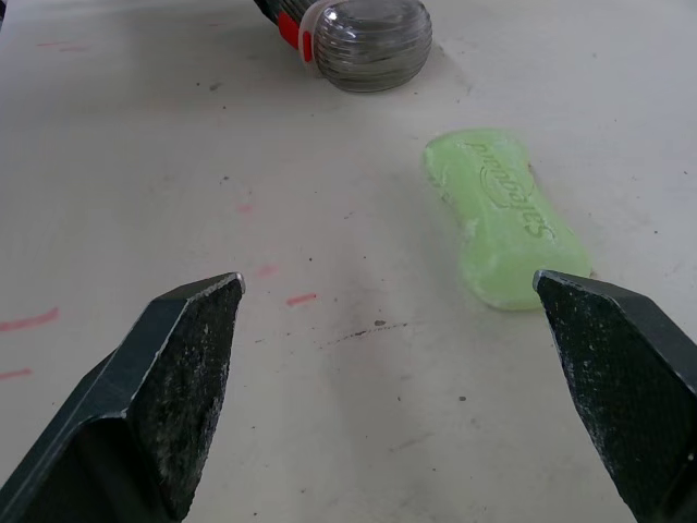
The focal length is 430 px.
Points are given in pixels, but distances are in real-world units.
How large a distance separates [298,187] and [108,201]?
0.08m

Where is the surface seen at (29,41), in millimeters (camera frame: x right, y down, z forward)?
(-203, -139, 266)

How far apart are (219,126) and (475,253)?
0.14m

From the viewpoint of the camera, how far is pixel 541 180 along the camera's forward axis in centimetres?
20.3

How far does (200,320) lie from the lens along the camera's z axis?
76mm

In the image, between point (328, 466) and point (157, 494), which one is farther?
point (328, 466)

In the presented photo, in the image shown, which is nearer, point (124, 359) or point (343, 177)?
point (124, 359)

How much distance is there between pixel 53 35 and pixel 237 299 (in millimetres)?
286

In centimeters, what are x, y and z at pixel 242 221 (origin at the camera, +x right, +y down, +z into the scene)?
(-4.6, -1.7, 18.1)

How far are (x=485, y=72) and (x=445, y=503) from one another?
0.803 ft

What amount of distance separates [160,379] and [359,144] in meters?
0.17

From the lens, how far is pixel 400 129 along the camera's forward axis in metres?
0.23

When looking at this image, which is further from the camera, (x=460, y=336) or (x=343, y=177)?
(x=343, y=177)

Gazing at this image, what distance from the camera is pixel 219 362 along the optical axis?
3.31 inches

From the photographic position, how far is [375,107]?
23.7 cm

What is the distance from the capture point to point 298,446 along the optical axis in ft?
0.42

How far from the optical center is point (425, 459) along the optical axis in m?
0.13

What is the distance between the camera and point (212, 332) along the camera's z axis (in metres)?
0.08

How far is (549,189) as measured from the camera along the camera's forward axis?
20.0 centimetres

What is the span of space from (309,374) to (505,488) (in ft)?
0.22

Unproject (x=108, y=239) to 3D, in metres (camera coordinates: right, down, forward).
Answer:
(-0.099, -0.009, 0.172)

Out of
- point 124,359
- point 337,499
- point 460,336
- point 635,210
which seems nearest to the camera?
point 124,359

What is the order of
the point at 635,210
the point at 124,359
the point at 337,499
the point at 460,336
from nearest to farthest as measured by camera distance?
the point at 124,359 < the point at 337,499 < the point at 460,336 < the point at 635,210
